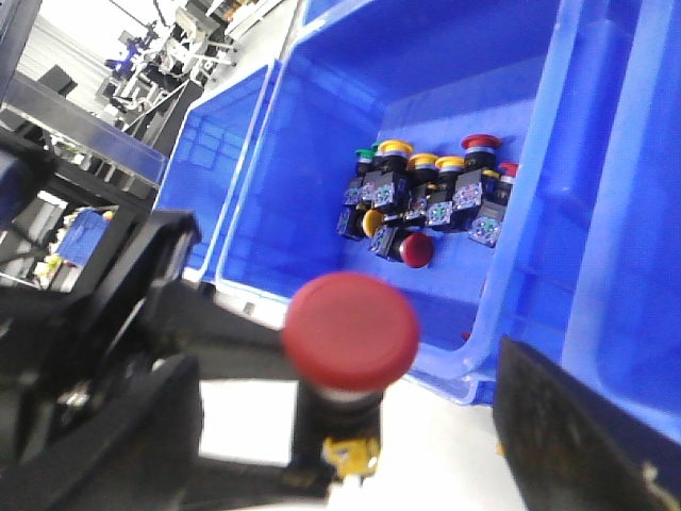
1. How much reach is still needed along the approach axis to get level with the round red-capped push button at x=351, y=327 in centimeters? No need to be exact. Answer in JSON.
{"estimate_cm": 3}
